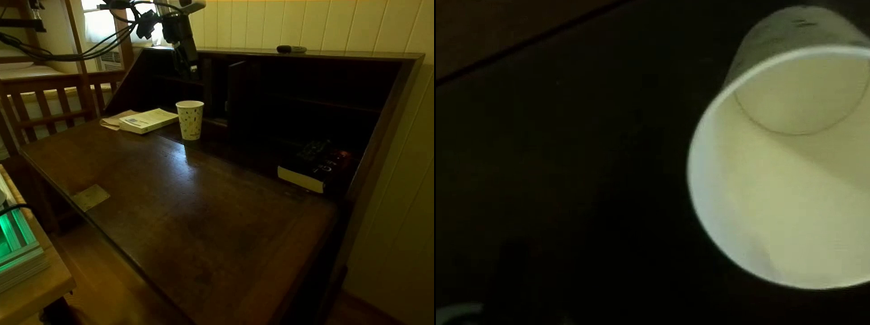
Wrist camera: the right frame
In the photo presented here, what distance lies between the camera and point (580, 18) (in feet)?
1.058

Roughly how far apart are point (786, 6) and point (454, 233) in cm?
23.0

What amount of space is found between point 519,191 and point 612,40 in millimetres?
107

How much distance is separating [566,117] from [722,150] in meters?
0.113

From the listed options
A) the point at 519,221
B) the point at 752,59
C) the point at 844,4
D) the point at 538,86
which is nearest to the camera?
the point at 752,59

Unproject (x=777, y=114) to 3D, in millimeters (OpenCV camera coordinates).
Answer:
(60, -23, 328)

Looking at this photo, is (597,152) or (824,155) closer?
(824,155)

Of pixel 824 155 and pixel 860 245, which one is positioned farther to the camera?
pixel 824 155

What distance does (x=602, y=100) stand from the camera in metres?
0.338

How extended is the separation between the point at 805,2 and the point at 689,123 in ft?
0.260

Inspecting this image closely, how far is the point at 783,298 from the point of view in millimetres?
379

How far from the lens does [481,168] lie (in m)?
0.366

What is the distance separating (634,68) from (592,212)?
0.090 metres

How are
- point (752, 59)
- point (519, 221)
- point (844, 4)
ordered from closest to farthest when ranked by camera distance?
point (752, 59) < point (844, 4) < point (519, 221)

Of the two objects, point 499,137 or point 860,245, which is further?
point 499,137

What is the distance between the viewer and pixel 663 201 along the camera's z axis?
1.184ft

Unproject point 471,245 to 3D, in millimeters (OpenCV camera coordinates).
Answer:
(-112, 51, 393)

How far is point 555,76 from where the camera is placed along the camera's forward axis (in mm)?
335

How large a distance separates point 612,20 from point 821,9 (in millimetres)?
95

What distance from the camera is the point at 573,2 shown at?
31.8cm

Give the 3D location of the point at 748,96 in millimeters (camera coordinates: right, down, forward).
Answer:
(46, -32, 325)

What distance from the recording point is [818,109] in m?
0.325

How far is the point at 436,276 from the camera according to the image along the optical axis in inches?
16.08
